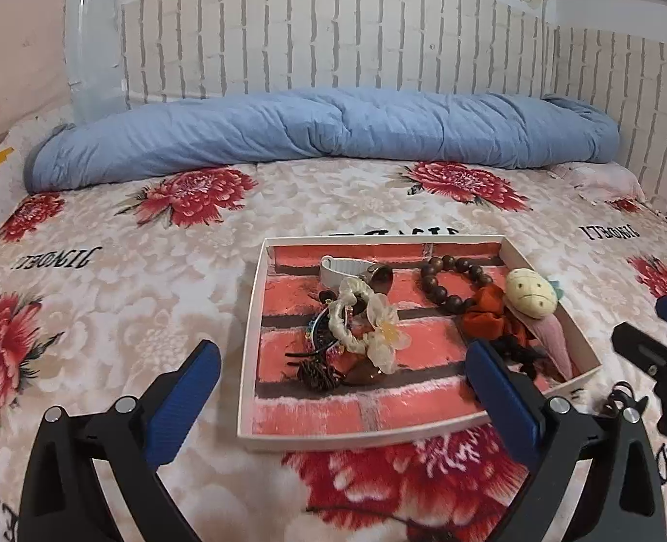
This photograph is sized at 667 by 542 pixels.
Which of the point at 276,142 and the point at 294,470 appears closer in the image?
the point at 294,470

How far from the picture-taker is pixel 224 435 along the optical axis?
0.655ft

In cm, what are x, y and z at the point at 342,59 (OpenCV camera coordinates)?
(2.7, -74.9, 87.6)

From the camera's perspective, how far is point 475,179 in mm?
621

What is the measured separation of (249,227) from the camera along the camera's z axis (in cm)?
43.6

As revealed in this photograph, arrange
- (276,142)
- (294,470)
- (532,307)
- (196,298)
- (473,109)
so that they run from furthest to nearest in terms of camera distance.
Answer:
(473,109) → (276,142) → (196,298) → (532,307) → (294,470)

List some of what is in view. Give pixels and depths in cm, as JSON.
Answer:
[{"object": "pink plush clip", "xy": [552, 332], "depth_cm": 23.3}, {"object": "tray", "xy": [249, 337], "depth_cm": 24.1}, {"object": "bedspread", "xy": [98, 298], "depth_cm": 30.2}, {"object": "black scrunchie", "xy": [519, 354], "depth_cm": 22.4}]

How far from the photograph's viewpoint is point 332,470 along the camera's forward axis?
0.605ft

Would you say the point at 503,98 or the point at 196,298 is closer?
the point at 196,298

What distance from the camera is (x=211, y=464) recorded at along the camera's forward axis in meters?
0.178

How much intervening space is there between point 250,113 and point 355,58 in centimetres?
53.5

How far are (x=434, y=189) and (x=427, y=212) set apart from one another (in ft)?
0.412

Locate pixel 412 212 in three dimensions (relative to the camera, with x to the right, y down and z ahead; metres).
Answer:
(0.128, -0.094, 0.468)

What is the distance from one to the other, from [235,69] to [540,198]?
3.415 ft

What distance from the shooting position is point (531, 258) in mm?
372

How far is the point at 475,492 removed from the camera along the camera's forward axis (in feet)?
0.529

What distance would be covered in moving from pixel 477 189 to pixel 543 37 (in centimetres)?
109.1

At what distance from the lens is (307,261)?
14.43 inches
